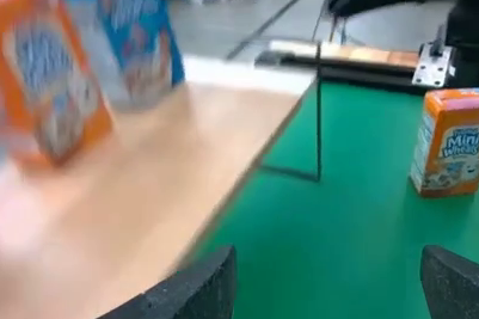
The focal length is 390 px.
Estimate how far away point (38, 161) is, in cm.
29.4
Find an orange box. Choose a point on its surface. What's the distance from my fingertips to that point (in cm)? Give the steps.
Where the fingertips would meet: at (330, 261), depth ≈ 11.0 cm
Orange box: at (460, 126), depth ≈ 40.3 cm
Ahead = object depth − fingertip depth = 40.3 − 11.0 = 29.3 cm
Right of the fingertips ≈ 16.3 cm
Down from the fingertips ≈ -9.0 cm
Straight-line distance = √(ahead² + right² + down²) = √(29.3² + 16.3² + (-9.0)²) = 34.7 cm
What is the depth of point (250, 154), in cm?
30.8
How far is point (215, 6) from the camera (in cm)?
367.6
